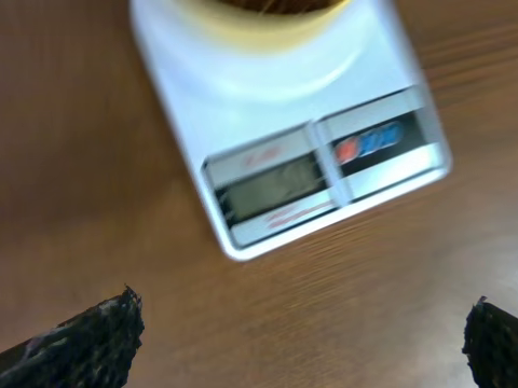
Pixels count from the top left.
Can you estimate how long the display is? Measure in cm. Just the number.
5.6
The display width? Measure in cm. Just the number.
2.2
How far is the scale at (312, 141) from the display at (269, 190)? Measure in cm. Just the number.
4.0
